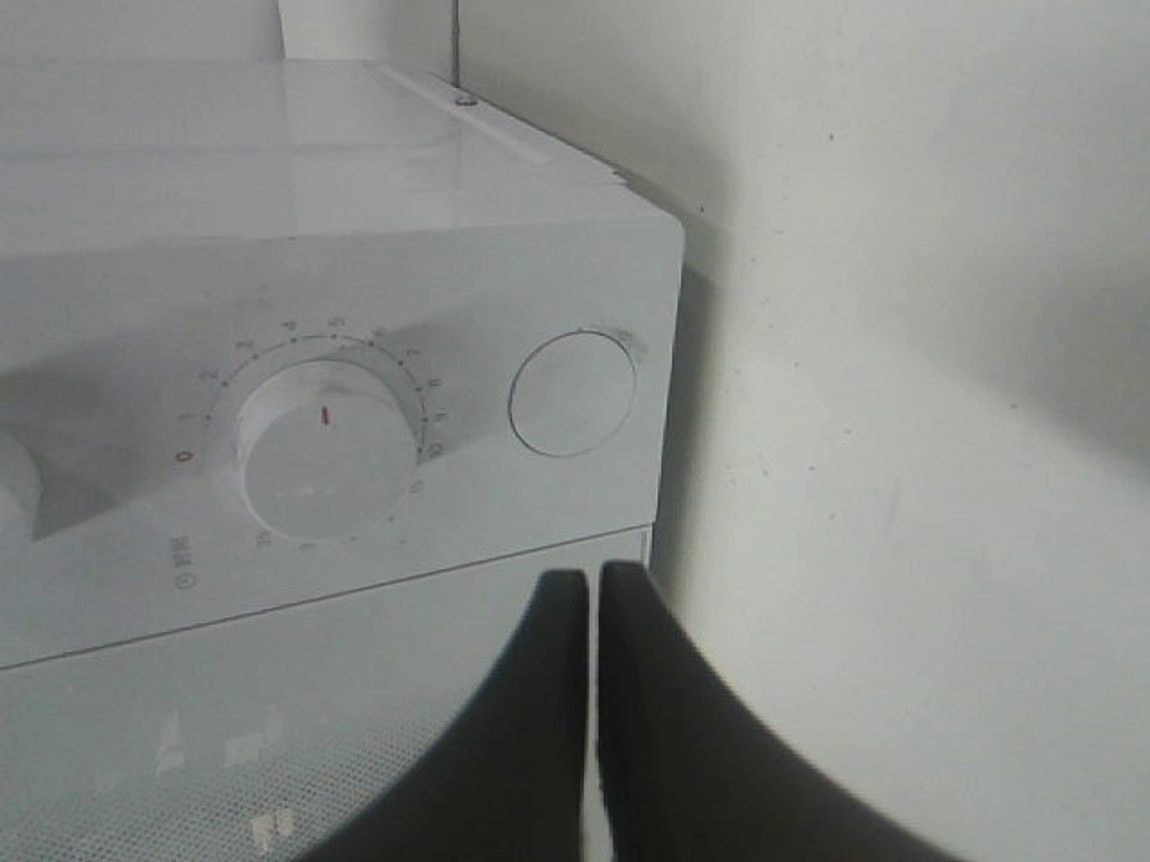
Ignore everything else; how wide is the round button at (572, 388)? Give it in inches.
Maybe 1.4 in.

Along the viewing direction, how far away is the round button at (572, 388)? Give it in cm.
Depth: 22.9 cm.

